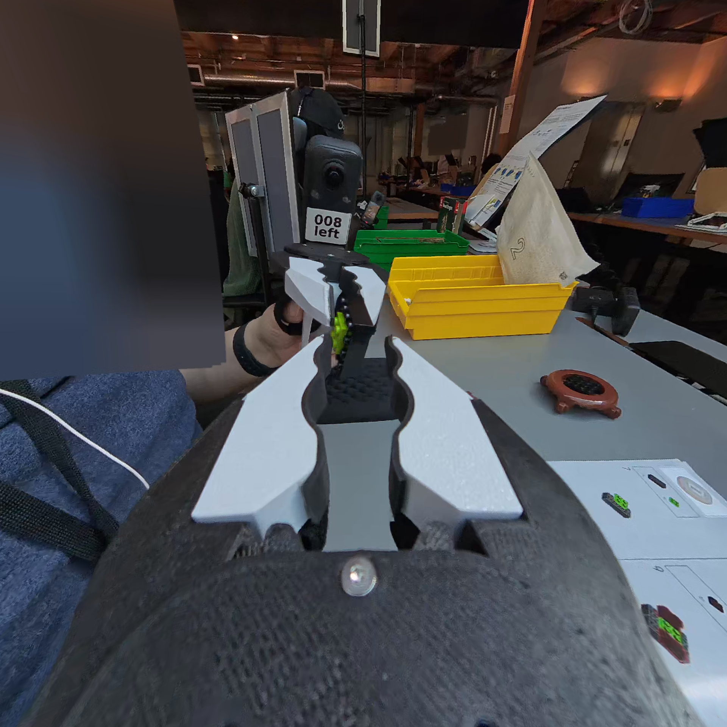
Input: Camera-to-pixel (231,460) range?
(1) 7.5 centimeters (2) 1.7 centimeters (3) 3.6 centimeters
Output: (1) 7.5 centimeters
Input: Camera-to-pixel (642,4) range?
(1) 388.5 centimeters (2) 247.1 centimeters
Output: (1) 388.5 centimeters
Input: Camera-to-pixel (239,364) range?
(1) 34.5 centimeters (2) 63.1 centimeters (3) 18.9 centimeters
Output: (1) 34.5 centimeters
